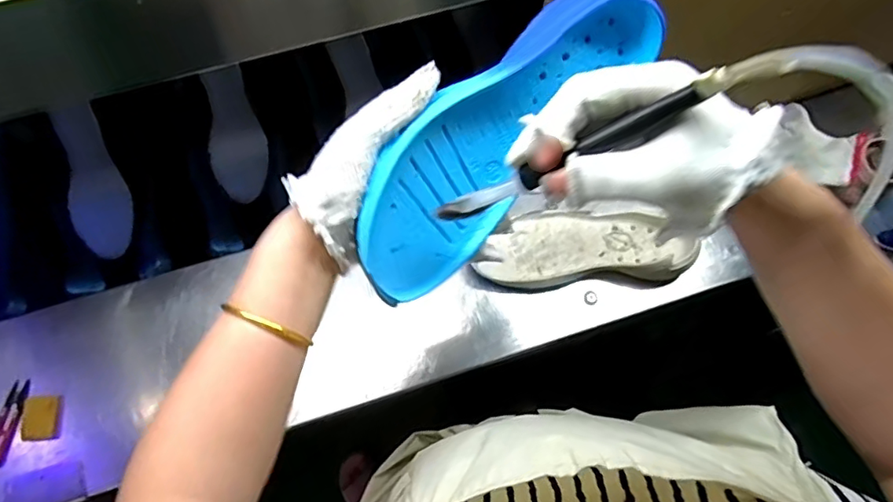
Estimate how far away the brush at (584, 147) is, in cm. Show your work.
Edge pixels: (443, 219), (723, 80)
Actual span parallel to the image plane ≈ 16.3 cm
Apparent span = √((723 - 443)² + (219 - 80)²) = 313 px
Focal length ≈ 560 px
Distance from the camera = focal length · actual span / apparent span = 560 · 16.3 / 313 = 29.2 cm
